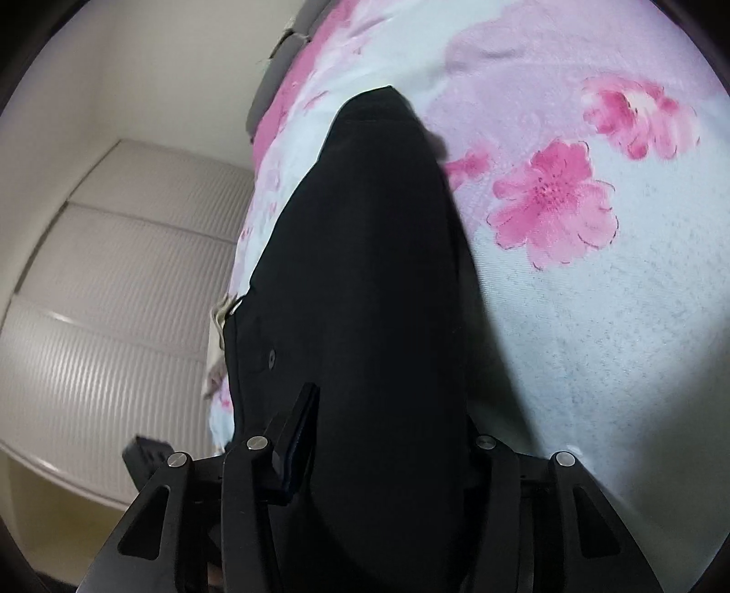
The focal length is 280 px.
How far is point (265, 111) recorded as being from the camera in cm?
148.6

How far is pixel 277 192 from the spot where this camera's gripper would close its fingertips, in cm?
29.8

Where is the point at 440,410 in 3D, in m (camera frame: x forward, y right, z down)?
(0.079, 0.022, 0.028)

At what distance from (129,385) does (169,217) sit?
4.125 feet

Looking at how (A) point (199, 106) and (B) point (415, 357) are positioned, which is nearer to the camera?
(B) point (415, 357)

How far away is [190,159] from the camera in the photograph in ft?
6.393

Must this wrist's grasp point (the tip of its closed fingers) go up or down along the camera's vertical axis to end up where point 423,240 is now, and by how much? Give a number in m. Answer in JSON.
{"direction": "up", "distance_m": 0.066}

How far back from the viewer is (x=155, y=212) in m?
1.570

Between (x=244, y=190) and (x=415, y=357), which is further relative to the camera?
(x=244, y=190)

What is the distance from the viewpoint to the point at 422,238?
10.5 centimetres

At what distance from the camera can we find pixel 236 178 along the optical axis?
2140mm

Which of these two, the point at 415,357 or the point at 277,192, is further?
the point at 277,192

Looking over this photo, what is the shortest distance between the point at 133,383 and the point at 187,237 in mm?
1078

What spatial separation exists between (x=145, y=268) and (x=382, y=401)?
1.960m

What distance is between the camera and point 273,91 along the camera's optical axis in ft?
4.461

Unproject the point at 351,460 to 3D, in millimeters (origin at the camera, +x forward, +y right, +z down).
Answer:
(73, -4, 41)

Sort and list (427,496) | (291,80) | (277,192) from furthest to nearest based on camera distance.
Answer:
(291,80) > (277,192) > (427,496)

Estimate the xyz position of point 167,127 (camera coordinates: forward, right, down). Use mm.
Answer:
(1651, -1827, -1733)

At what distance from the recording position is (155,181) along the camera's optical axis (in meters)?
1.655

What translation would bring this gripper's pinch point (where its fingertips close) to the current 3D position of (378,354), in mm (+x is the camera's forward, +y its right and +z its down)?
(-44, 3, -25)

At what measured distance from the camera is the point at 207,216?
1.812 m

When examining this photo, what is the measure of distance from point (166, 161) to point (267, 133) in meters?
1.432

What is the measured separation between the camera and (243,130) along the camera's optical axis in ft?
6.119

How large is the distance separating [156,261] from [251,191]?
1092 mm

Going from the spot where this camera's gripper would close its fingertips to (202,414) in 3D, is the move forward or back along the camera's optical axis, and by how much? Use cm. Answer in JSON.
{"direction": "forward", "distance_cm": 108.8}

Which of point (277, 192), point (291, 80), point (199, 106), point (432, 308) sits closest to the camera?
point (432, 308)

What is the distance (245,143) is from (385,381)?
2.678 meters
